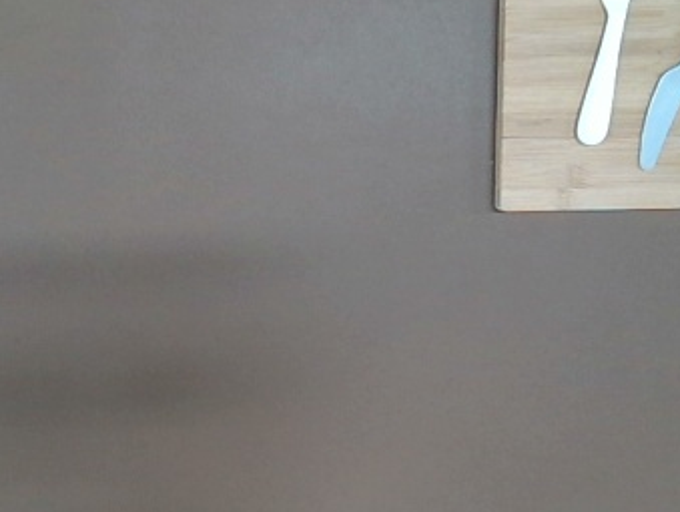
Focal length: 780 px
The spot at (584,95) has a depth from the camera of 601 mm.
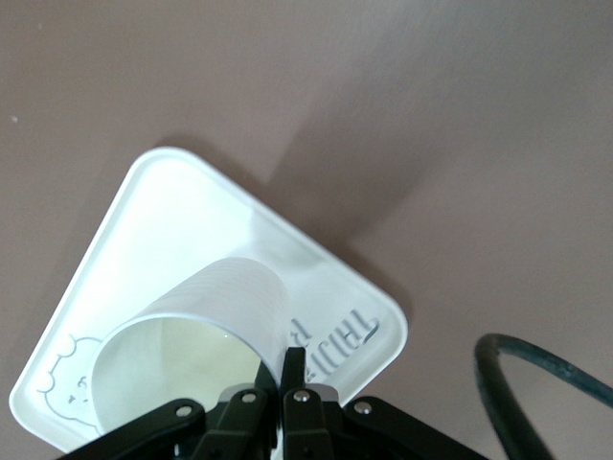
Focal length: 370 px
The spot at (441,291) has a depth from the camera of 256 mm.
